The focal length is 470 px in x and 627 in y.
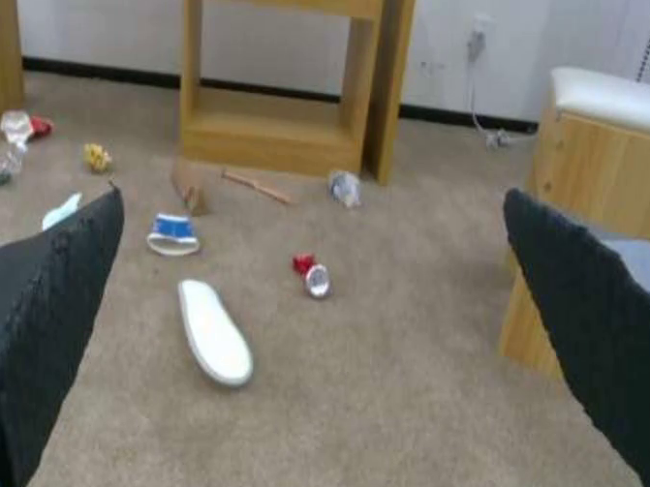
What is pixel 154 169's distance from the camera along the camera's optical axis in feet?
4.507

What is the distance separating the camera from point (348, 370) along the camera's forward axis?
2.959 ft

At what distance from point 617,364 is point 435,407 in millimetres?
817

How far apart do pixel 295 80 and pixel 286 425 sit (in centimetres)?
148.8

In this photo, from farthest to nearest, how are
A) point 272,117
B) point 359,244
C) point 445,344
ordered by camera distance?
point 272,117
point 359,244
point 445,344

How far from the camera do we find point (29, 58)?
1866 mm

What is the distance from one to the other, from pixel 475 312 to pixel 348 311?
0.997 ft

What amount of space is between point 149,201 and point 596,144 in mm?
1020

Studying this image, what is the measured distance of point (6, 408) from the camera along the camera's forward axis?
0.224 ft

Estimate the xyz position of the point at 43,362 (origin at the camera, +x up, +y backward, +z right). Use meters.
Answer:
(-0.016, -0.079, -0.050)

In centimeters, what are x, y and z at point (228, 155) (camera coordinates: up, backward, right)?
(20.9, -145.2, -31.0)

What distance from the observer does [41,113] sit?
1.546m

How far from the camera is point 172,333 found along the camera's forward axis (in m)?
0.883

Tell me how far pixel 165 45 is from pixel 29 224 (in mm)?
1057

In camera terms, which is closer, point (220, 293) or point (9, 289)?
point (9, 289)

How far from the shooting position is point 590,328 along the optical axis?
10.1 centimetres

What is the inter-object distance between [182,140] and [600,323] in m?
1.441

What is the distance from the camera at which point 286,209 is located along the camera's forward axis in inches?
51.89

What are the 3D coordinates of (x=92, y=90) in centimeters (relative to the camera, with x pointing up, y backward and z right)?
(47.2, -181.4, -95.9)

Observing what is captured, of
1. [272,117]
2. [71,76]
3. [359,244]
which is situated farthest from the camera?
[71,76]

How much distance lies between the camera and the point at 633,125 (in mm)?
830

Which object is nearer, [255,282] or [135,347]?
[135,347]

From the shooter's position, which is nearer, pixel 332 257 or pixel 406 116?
pixel 332 257
